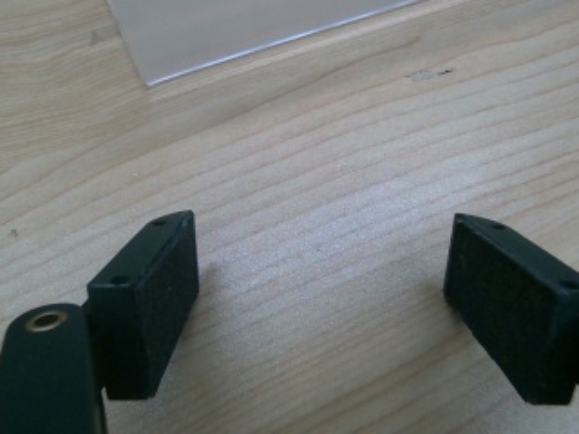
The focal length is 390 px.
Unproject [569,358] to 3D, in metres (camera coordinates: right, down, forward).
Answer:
(0.045, 0.023, 0.063)

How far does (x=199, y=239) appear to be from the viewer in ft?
0.369

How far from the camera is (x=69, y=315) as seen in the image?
60 millimetres

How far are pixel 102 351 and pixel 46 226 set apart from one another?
68mm

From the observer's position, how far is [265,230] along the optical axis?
0.374 feet

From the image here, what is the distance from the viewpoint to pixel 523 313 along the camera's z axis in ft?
0.221

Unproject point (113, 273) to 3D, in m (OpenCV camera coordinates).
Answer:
(-0.029, 0.009, 0.064)

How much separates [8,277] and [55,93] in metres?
0.071

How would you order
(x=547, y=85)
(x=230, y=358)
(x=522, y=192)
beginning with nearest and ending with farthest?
1. (x=230, y=358)
2. (x=522, y=192)
3. (x=547, y=85)

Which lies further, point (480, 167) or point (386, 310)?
point (480, 167)

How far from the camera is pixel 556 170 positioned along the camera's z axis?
126mm

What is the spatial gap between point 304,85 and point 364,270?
7.3 centimetres

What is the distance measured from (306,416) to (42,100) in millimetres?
137

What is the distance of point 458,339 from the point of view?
0.327 feet

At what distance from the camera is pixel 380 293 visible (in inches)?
4.14

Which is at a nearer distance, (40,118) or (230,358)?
(230,358)

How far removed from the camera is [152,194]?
0.120m
